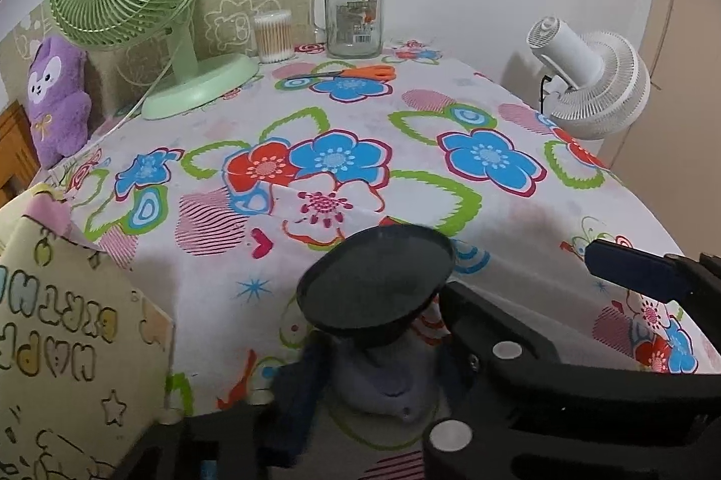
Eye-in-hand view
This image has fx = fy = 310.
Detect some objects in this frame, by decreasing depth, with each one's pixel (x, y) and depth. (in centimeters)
white electric fan: [601, 85], 42.2 cm
cotton swab container: [273, 34], 32.6 cm
orange scissors: [380, 73], 30.8 cm

